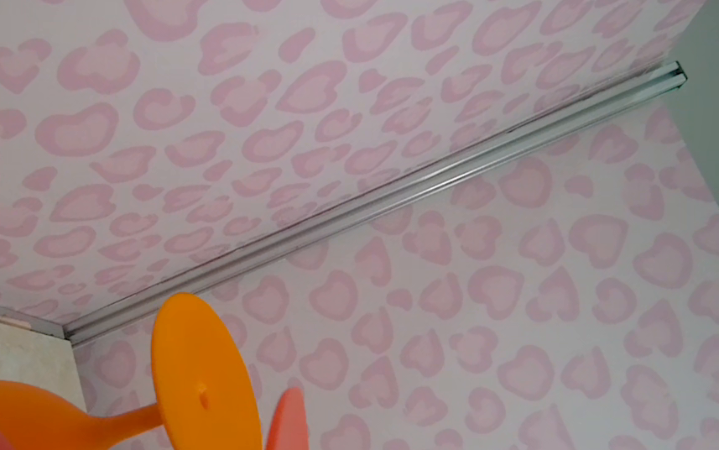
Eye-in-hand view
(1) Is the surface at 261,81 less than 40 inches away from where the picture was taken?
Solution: Yep
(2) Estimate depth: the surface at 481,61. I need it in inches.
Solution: 27.7
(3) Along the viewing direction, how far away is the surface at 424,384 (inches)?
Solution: 32.5
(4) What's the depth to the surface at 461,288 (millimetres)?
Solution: 861
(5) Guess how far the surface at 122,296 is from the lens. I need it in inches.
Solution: 32.1
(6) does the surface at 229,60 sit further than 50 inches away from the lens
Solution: Nope
